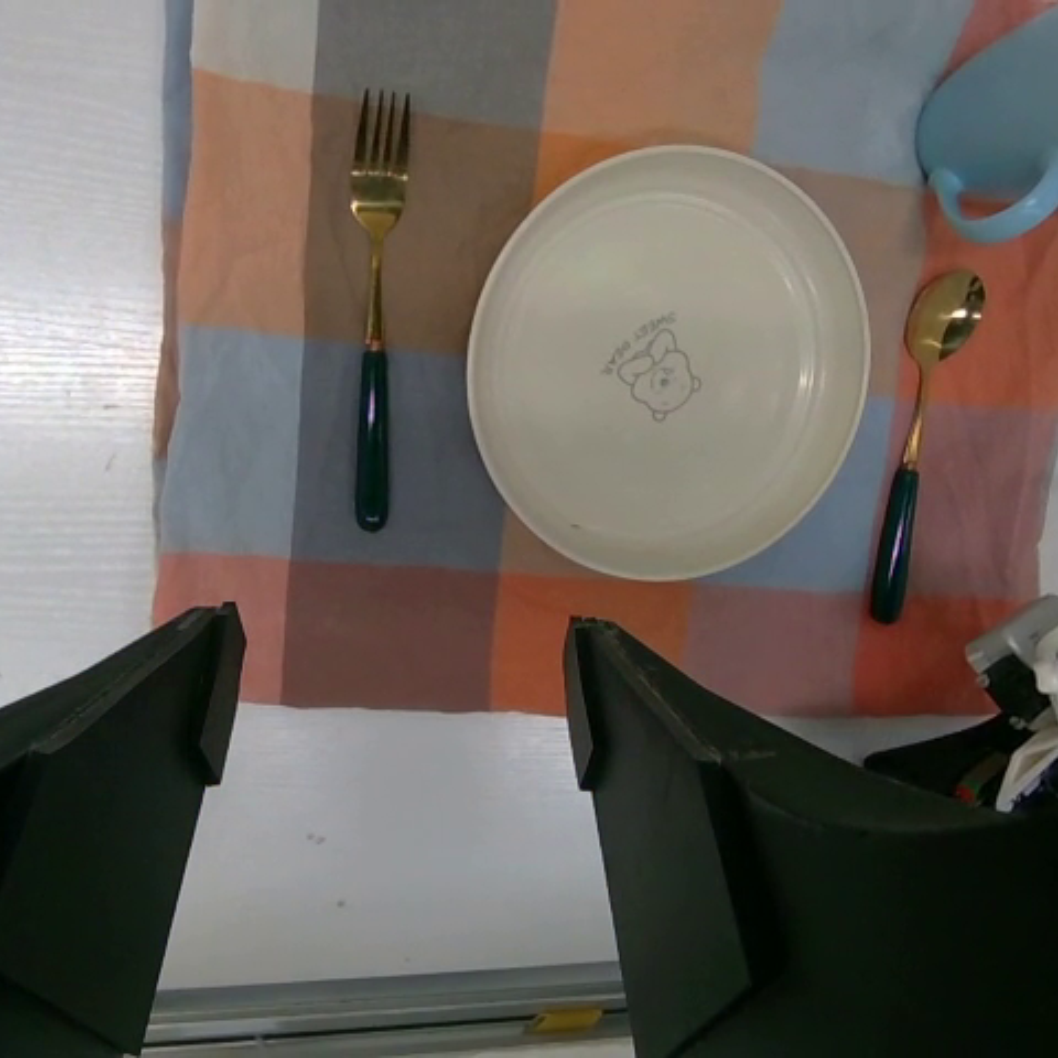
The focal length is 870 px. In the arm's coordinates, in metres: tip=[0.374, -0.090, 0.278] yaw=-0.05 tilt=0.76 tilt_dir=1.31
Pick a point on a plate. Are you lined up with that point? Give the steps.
Plate: at (668, 358)
Going straight down, the gripper lands at: (312, 491)
Error right in the image ≈ 0.171 m
Error up in the image ≈ 0.064 m
Image right, in the arm's axes = (cos(yaw), sin(yaw)) = (cos(-0.05), sin(-0.05)) = (0.999, -0.050)
Image up, in the arm's axes = (-sin(yaw), cos(yaw)) = (0.050, 0.999)
Move = error right × image right + error up × image up = 0.171 × (0.999, -0.050) + 0.064 × (0.050, 0.999) = (0.174, 0.055) m
Target = tip + move = (0.374, -0.090) + (0.174, 0.055) = (0.548, -0.035) m
Length of the move = √(0.174² + 0.055²) = 0.182 m
Lined up (within 0.02 m)? 0.182 ≥ 0.02, so no
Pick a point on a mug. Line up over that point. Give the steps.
Mug: at (1032, 122)
Going straight down, the gripper lands at: (312, 491)
Error right in the image ≈ 0.289 m
Error up in the image ≈ 0.157 m
Image right, in the arm's axes = (cos(yaw), sin(yaw)) = (cos(-0.05), sin(-0.05)) = (0.999, -0.050)
Image up, in the arm's axes = (-sin(yaw), cos(yaw)) = (0.050, 0.999)
Move = error right × image right + error up × image up = 0.289 × (0.999, -0.050) + 0.157 × (0.050, 0.999) = (0.297, 0.142) m
Target = tip + move = (0.374, -0.090) + (0.297, 0.142) = (0.671, 0.052) m
Length of the move = √(0.297² + 0.142²) = 0.329 m
Lined up to begin with (within 0.02 m)? 0.329 ≥ 0.02, so no
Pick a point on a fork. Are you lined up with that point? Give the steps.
Fork: at (380, 144)
Going straight down, the gripper lands at: (312, 491)
Error right in the image ≈ 0.030 m
Error up in the image ≈ 0.151 m
Image right, in the arm's axes = (cos(yaw), sin(yaw)) = (cos(-0.05), sin(-0.05)) = (0.999, -0.050)
Image up, in the arm's axes = (-sin(yaw), cos(yaw)) = (0.050, 0.999)
Move = error right × image right + error up × image up = 0.030 × (0.999, -0.050) + 0.151 × (0.050, 0.999) = (0.038, 0.149) m
Target = tip + move = (0.374, -0.090) + (0.038, 0.149) = (0.412, 0.059) m
Length of the move = √(0.038² + 0.149²) = 0.154 m
Lined up (within 0.02 m)? 0.154 ≥ 0.02, so no
